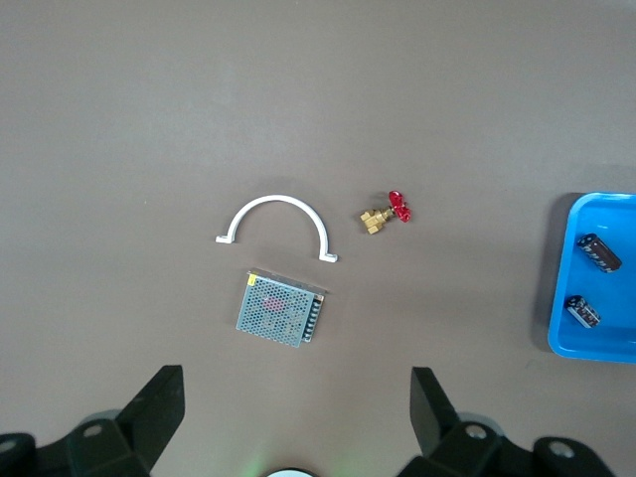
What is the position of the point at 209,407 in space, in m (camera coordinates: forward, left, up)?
(0.705, 0.206, -0.304)

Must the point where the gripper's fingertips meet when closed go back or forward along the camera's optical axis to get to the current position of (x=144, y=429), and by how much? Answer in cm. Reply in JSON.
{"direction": "back", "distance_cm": 4.6}

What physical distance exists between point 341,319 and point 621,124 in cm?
52.7

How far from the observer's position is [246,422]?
0.70 meters

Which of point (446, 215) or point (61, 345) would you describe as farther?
point (61, 345)

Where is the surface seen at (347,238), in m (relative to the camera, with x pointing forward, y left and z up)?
(0.635, -0.043, 0.006)

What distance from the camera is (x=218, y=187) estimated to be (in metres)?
0.64

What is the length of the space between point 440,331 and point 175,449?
1.777ft

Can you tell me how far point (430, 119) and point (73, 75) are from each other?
583 mm

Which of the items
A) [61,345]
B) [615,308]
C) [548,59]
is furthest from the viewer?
[61,345]

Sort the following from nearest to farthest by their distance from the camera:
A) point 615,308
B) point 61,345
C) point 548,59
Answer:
point 548,59
point 615,308
point 61,345

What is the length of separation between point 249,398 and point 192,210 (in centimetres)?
35.3

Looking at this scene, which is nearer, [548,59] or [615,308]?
[548,59]

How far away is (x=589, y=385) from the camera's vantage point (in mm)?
645

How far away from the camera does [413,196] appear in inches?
24.25

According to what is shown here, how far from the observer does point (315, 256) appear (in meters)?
0.64

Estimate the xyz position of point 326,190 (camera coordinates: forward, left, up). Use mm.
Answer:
(625, -8, 85)

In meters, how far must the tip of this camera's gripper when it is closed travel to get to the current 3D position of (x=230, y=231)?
0.49

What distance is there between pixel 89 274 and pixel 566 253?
0.79m

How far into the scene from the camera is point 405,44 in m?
0.58

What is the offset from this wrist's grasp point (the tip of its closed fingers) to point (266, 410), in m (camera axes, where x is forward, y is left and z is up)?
(0.533, 0.088, -0.243)

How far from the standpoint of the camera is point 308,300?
2.038 feet

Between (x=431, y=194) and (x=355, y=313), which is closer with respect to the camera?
(x=431, y=194)

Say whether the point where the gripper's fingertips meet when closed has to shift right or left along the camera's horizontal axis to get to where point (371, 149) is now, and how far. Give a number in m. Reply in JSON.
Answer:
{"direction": "right", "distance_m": 0.089}

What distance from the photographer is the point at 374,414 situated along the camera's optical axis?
26.84 inches

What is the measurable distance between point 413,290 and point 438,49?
378 mm

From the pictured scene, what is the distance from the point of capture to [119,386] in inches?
27.97
